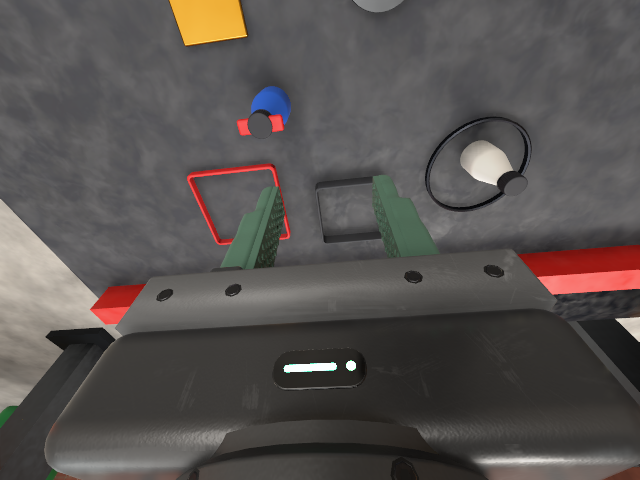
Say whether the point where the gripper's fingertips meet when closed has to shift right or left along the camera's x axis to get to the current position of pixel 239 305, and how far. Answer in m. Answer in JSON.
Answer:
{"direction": "left", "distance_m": 0.026}

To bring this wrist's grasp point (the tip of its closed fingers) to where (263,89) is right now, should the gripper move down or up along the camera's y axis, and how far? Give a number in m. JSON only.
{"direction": "up", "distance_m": 0.188}

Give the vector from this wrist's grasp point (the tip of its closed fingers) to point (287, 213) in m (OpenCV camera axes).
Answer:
(-0.069, -0.026, 0.363)

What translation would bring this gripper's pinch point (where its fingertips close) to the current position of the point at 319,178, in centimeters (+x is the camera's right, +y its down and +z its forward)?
(-0.5, -8.5, 31.6)

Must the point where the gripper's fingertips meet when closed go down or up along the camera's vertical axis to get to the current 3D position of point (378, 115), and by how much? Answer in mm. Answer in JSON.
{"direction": "up", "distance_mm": 168}

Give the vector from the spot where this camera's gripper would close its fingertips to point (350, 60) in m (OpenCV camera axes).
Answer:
(0.039, -0.225, 0.206)

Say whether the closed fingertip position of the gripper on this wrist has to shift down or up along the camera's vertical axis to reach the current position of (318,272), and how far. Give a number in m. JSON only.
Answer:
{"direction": "down", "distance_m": 0.037}

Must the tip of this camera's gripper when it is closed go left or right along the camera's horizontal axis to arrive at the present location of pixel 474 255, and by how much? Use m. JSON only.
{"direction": "right", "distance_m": 0.040}

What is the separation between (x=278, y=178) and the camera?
478mm

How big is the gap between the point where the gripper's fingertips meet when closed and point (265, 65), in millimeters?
316

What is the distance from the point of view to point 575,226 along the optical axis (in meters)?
0.54

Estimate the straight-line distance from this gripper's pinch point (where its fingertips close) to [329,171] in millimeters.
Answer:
322

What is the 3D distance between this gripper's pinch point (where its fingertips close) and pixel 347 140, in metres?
0.31

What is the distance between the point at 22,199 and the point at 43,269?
1.86 meters

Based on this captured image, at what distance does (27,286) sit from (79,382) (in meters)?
0.85

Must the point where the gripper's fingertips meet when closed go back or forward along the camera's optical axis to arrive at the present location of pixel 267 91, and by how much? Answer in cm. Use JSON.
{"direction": "forward", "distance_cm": 18.9}

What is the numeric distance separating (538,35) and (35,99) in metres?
0.73

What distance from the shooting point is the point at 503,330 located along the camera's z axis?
0.06 m

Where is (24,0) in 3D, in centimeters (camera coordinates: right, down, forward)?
(-37.4, -30.3, 33.1)

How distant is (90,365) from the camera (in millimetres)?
2202
